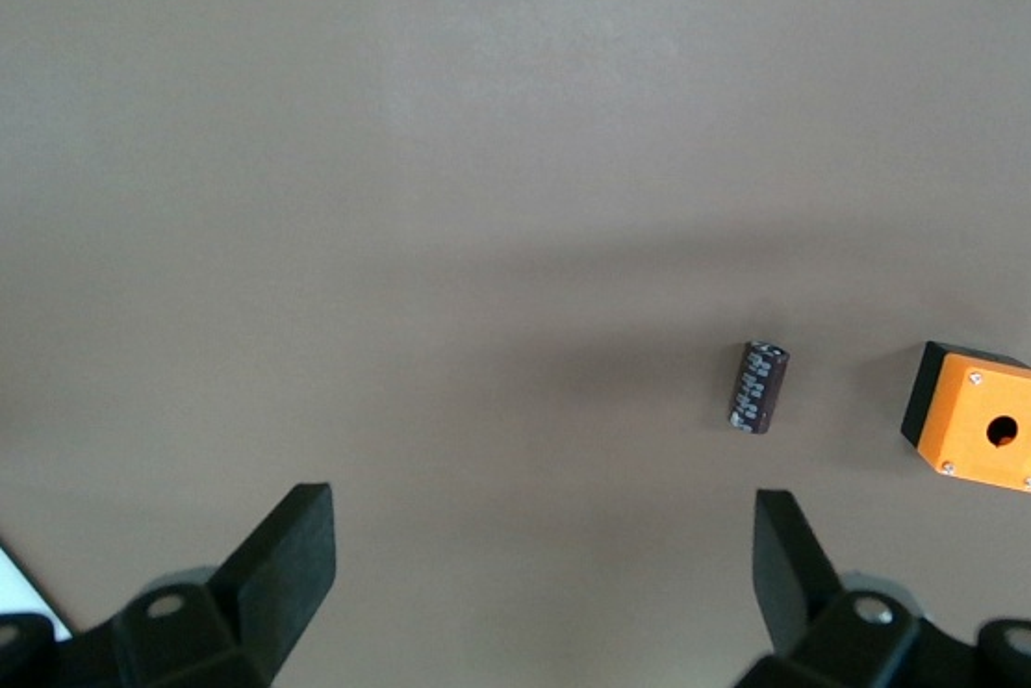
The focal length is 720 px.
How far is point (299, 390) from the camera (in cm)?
55.0
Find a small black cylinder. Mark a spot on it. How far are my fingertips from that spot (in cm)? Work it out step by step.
Where the fingertips would meet: pixel (550, 507), depth ≈ 16.4 cm
Small black cylinder: pixel (759, 388), depth ≈ 51.2 cm
Ahead = object depth - fingertip depth = 51.2 - 16.4 = 34.8 cm
Right of the fingertips ≈ 12.6 cm
Down from the fingertips ≈ 4.2 cm
Straight-line distance = √(ahead² + right² + down²) = √(34.8² + 12.6² + 4.2²) = 37.2 cm
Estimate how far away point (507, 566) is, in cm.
57.2
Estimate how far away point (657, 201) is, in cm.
52.0
